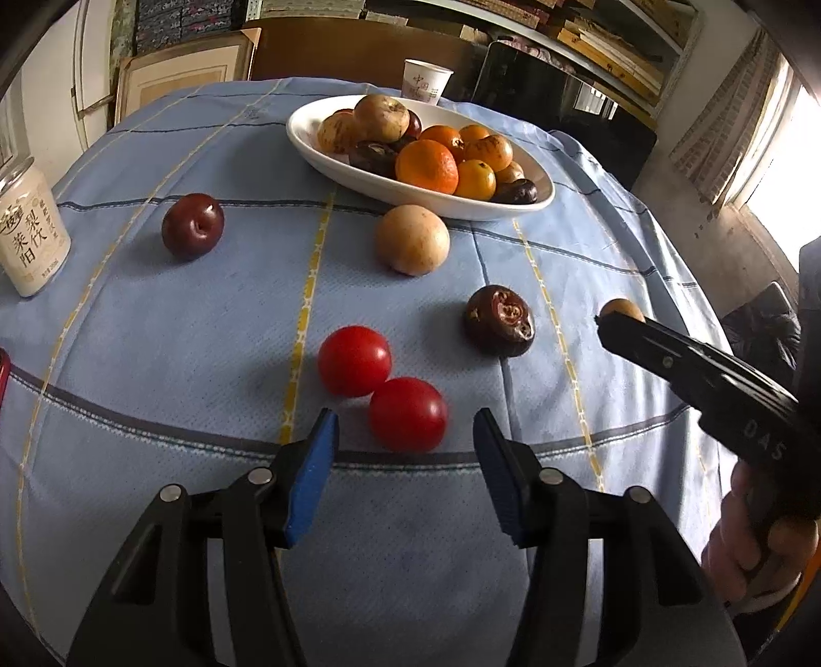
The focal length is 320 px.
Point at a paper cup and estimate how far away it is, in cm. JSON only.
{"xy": [426, 79], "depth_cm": 33.4}
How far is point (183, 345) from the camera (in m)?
0.128
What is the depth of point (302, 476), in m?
0.078
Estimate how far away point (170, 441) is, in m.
0.103
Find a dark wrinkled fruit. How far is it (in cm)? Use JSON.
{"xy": [497, 318], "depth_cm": 15.7}
